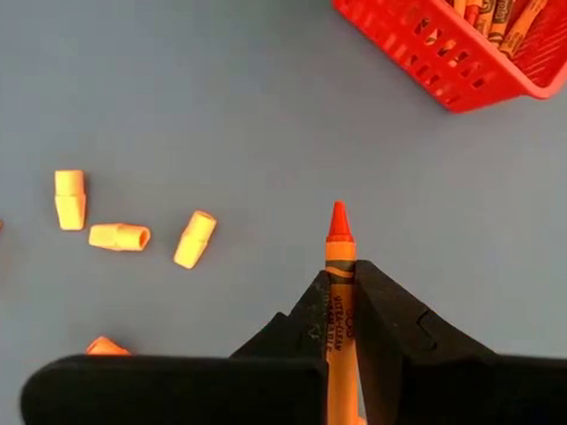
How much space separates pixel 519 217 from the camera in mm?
201

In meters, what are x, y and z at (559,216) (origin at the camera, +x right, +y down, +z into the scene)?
(0.151, 0.002, 0.205)

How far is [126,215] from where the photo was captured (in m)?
0.167

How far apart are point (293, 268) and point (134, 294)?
70 mm

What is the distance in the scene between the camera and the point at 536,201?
20.4 cm

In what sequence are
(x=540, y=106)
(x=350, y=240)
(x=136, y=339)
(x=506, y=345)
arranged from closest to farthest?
(x=350, y=240) → (x=136, y=339) → (x=506, y=345) → (x=540, y=106)

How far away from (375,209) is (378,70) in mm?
74

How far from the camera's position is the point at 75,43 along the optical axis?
0.174 metres

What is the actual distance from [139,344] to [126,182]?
69mm

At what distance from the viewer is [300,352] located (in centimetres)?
5.8

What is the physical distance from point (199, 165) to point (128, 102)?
0.141ft

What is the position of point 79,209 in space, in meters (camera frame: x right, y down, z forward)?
(-0.084, -0.001, 0.159)

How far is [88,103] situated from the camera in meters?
0.171

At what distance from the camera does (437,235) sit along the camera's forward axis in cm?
19.1

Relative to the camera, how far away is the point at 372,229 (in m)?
0.185

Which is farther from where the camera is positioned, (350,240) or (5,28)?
(5,28)

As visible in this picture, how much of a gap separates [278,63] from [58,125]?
105 mm

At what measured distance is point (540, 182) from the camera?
207 mm

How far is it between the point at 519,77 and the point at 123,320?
18.5cm

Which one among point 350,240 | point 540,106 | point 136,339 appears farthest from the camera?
point 540,106

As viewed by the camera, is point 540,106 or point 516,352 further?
point 540,106

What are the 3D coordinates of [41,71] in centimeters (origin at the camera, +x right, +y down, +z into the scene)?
(-10.7, -6.2, 17.0)

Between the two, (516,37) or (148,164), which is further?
(516,37)
